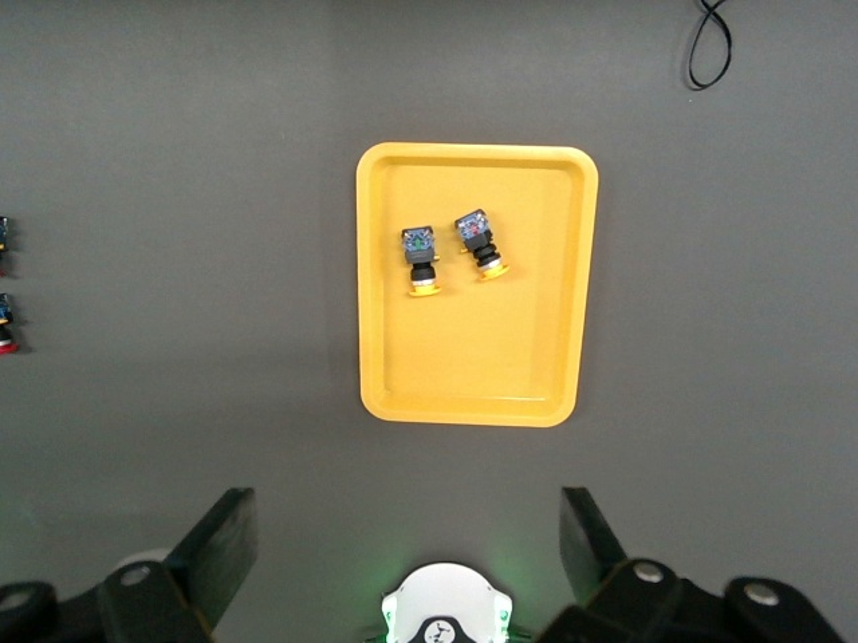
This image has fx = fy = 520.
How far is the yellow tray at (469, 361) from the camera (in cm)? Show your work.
Physical size ≈ 33.6 cm
Opposite edges: (467, 423), (478, 145)
Apparent size = √((478 − 467)² + (423 − 145)²) = 278 px
Depth = focal length × physical size ÷ apparent size = 520 × 33.6 ÷ 278 = 62.8 cm
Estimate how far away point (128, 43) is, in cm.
57.6
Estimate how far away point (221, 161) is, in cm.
60.7
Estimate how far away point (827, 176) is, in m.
0.574
